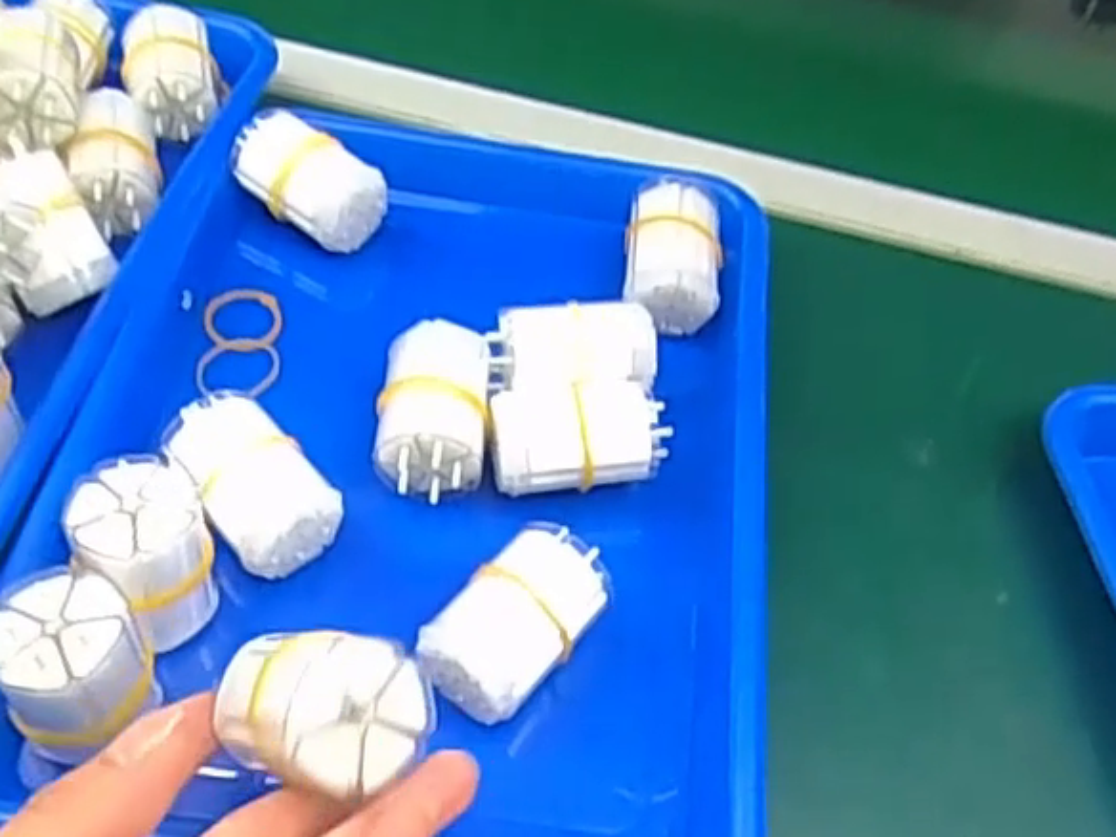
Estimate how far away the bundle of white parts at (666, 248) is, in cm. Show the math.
Endpoints: (677, 181), (669, 336)
Physical size ≈ 6.6 cm
Size in pixels = √((677 − 669)² + (336 − 181)²) = 155 px
Focal length ≈ 1160 px
Distance from the camera = focal length × physical size ÷ size in pixels = 1160 × 6.6 ÷ 155 = 49.4 cm
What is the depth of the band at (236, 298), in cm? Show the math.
Endpoints: (202, 320), (283, 320)
Physical size ≈ 3.3 cm
Size in pixels = 283 − 202 = 81 px
Distance from the camera = focal length × physical size ÷ size in pixels = 1160 × 3.3 ÷ 81 = 47.3 cm
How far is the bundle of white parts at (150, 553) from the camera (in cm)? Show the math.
Endpoints: (85, 474), (211, 620)
Physical size ≈ 6.2 cm
Size in pixels = √((211 − 85)² + (620 − 474)²) = 193 px
Distance from the camera = focal length × physical size ÷ size in pixels = 1160 × 6.2 ÷ 193 = 37.3 cm
